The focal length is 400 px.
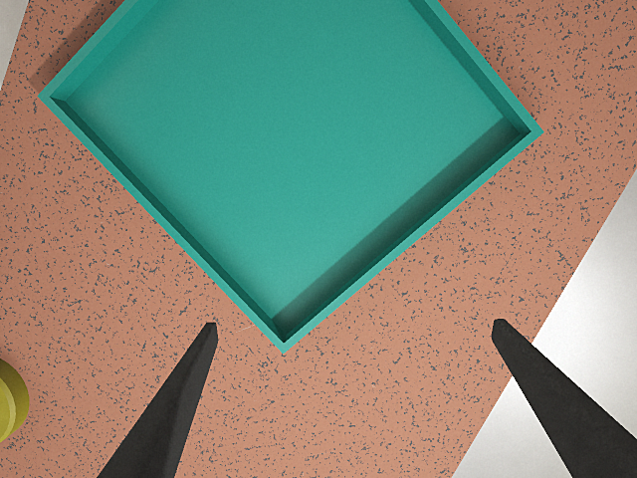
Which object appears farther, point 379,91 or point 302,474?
point 302,474

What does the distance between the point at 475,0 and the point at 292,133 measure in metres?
0.18

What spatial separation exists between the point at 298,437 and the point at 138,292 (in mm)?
204

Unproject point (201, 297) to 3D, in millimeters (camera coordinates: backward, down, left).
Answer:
(-364, 53, 107)

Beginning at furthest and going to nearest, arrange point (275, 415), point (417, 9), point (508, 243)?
point (275, 415), point (508, 243), point (417, 9)

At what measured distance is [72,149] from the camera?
0.35 m

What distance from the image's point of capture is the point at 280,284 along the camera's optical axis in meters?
0.36

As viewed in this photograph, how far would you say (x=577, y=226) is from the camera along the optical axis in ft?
1.12

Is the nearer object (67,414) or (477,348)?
(477,348)

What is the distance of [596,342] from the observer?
1.03 m

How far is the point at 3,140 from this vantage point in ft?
1.14

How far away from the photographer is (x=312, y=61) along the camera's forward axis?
0.33m

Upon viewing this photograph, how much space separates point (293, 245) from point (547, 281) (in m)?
0.23

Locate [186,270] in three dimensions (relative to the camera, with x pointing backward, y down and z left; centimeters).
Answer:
(-36.1, 2.8, 12.0)

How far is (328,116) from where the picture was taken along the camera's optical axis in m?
0.33

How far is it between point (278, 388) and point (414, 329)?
0.458 feet

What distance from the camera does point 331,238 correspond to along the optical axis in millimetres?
348

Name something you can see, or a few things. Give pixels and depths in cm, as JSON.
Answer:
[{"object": "tray", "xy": [291, 136], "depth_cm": 33.6}]
